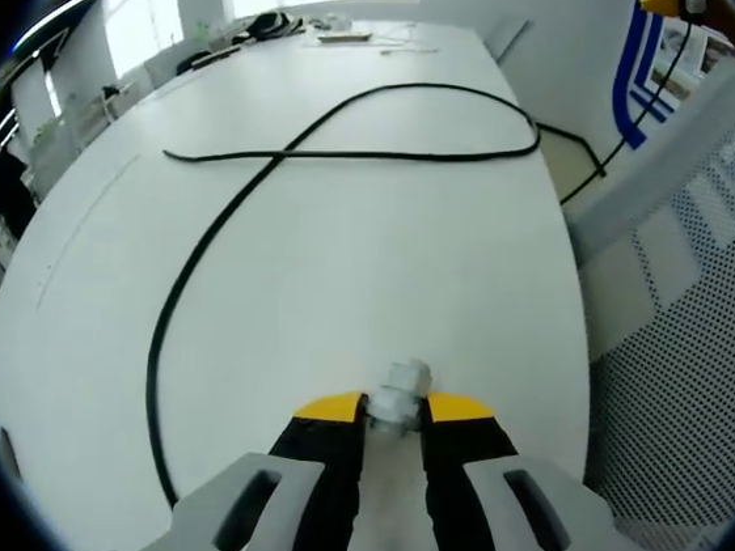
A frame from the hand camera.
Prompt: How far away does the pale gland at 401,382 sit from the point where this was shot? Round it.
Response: 10 centimeters

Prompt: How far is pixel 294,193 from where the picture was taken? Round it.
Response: 21 centimeters

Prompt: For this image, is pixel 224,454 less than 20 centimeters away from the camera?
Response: yes

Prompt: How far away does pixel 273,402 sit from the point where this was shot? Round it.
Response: 12 centimeters

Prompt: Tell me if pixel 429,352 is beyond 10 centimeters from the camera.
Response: yes

